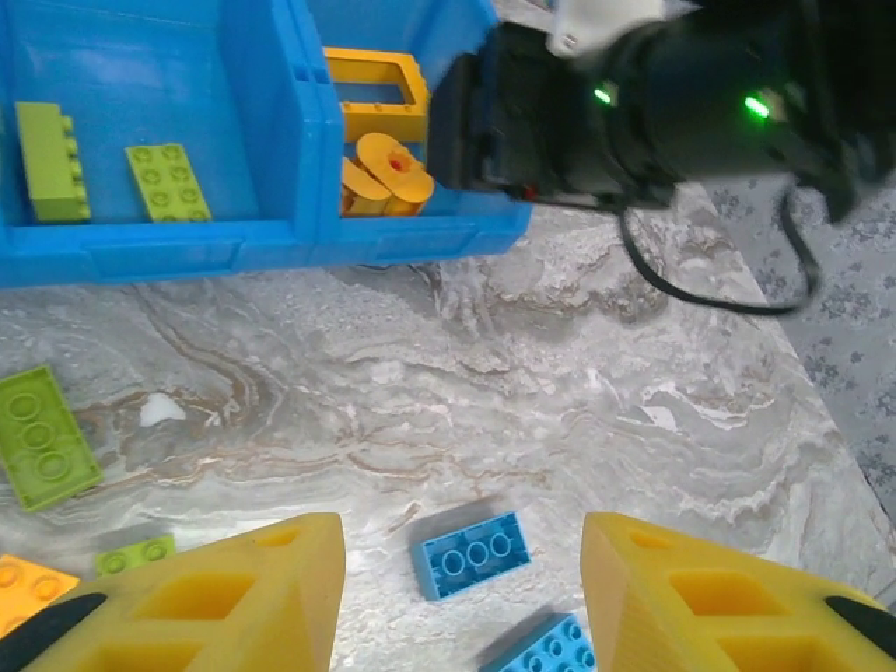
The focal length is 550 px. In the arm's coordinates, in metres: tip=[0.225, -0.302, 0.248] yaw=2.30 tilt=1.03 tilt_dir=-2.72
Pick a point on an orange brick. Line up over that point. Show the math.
Orange brick: pixel (30, 587)
Where the gripper would land: (259, 608)
Offset right in the picture ~ -0.096 m
Offset up in the picture ~ 0.005 m
Picture right, in the arm's axes = (cos(yaw), sin(yaw)) = (cos(2.30), sin(2.30)) = (-0.666, 0.746)
Picture up, in the arm's axes = (-sin(yaw), cos(yaw)) = (-0.746, -0.666)
Move = offset right * picture right + offset up * picture up = -0.096 * (-0.666, 0.746) + 0.005 * (-0.746, -0.666) = (0.060, -0.075) m
Target = tip + move = (0.225, -0.302) + (0.060, -0.075) = (0.285, -0.377) m
Distance to move = sqrt(0.060**2 + (-0.075)**2) = 0.096 m
Lined up to begin with (within 0.02 m)? 0.096 >= 0.02, so no
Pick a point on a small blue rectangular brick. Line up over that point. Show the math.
Small blue rectangular brick: pixel (455, 560)
Where the gripper would land: (259, 608)
Offset right in the picture ~ 0.100 m
Offset up in the picture ~ 0.027 m
Picture right, in the arm's axes = (cos(yaw), sin(yaw)) = (cos(2.30), sin(2.30)) = (-0.666, 0.746)
Picture up, in the arm's axes = (-sin(yaw), cos(yaw)) = (-0.746, -0.666)
Move = offset right * picture right + offset up * picture up = 0.100 * (-0.666, 0.746) + 0.027 * (-0.746, -0.666) = (-0.087, 0.057) m
Target = tip + move = (0.225, -0.302) + (-0.087, 0.057) = (0.138, -0.245) m
Distance to move = sqrt((-0.087)**2 + 0.057**2) = 0.104 m
Lined up to begin with (within 0.02 m)? 0.104 >= 0.02, so no
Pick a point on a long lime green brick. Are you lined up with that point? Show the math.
Long lime green brick: pixel (48, 461)
Where the gripper would land: (259, 608)
Offset right in the picture ~ -0.107 m
Offset up in the picture ~ 0.058 m
Picture right, in the arm's axes = (cos(yaw), sin(yaw)) = (cos(2.30), sin(2.30)) = (-0.666, 0.746)
Picture up, in the arm's axes = (-sin(yaw), cos(yaw)) = (-0.746, -0.666)
Move = offset right * picture right + offset up * picture up = -0.107 * (-0.666, 0.746) + 0.058 * (-0.746, -0.666) = (0.028, -0.118) m
Target = tip + move = (0.225, -0.302) + (0.028, -0.118) = (0.253, -0.420) m
Distance to move = sqrt(0.028**2 + (-0.118)**2) = 0.121 m
Lined up (within 0.02 m)? 0.121 >= 0.02, so no
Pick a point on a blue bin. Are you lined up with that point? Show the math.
Blue bin: pixel (221, 77)
Where the gripper would land: (259, 608)
Offset right in the picture ~ -0.088 m
Offset up in the picture ~ 0.344 m
Picture right, in the arm's axes = (cos(yaw), sin(yaw)) = (cos(2.30), sin(2.30)) = (-0.666, 0.746)
Picture up, in the arm's axes = (-sin(yaw), cos(yaw)) = (-0.746, -0.666)
Move = offset right * picture right + offset up * picture up = -0.088 * (-0.666, 0.746) + 0.344 * (-0.746, -0.666) = (-0.198, -0.295) m
Target = tip + move = (0.225, -0.302) + (-0.198, -0.295) = (0.027, -0.597) m
Distance to move = sqrt((-0.198)**2 + (-0.295)**2) = 0.355 m
Lined up (within 0.02 m)? 0.355 >= 0.02, so no
